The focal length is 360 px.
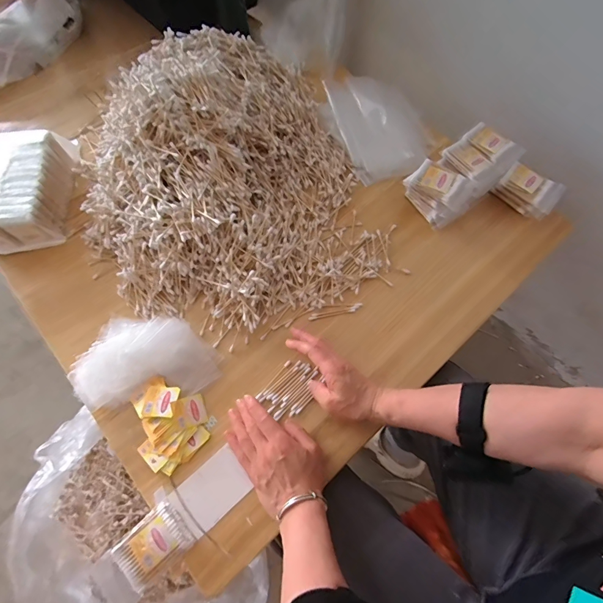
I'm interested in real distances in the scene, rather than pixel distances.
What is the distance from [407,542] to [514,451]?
196 millimetres

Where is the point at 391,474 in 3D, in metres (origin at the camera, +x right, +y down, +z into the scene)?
(0.211, 0.407, 0.855)

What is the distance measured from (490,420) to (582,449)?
7.1 centimetres

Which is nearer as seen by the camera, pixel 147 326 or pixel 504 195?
pixel 147 326

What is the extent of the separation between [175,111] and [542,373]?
94.7cm

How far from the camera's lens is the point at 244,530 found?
426 millimetres

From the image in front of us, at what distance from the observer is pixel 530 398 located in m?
0.331

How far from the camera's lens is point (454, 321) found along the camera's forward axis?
540 mm

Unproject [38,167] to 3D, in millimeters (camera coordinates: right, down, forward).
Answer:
(-405, -207, 560)

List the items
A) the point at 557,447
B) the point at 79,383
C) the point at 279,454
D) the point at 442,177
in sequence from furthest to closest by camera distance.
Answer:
the point at 442,177 > the point at 79,383 > the point at 279,454 > the point at 557,447

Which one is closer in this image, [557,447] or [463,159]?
[557,447]

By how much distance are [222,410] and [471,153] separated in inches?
20.41

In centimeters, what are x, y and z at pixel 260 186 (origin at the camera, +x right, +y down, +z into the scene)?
(-6.8, -19.1, 60.3)

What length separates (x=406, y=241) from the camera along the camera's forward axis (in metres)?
0.585

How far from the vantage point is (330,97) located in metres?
0.634

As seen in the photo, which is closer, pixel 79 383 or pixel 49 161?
pixel 79 383

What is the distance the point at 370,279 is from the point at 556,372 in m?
0.610

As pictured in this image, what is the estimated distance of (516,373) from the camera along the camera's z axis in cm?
90.5

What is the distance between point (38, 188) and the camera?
1.799 ft

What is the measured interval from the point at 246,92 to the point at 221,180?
0.557 feet

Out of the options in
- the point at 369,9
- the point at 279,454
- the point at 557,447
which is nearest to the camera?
the point at 557,447

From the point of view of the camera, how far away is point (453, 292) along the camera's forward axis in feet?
1.812

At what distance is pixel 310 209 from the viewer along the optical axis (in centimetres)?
59.2
